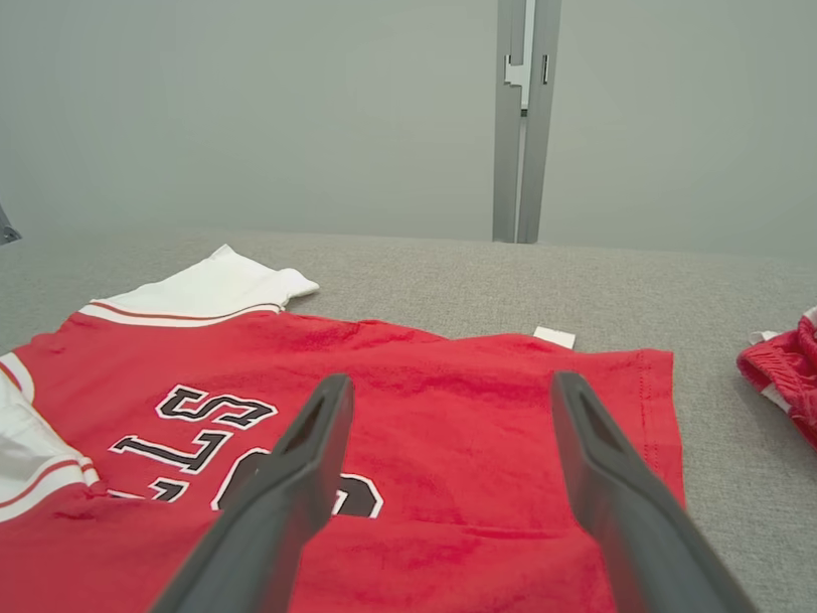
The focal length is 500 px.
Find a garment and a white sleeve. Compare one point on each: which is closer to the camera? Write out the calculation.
Garment: pixel (11, 542), depth ≈ 23.2 cm
White sleeve: pixel (225, 287), depth ≈ 41.3 cm
Compare the depths: 23.2 < 41.3
Answer: garment
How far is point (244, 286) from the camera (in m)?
0.413
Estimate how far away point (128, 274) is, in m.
0.459
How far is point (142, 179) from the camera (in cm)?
87.6
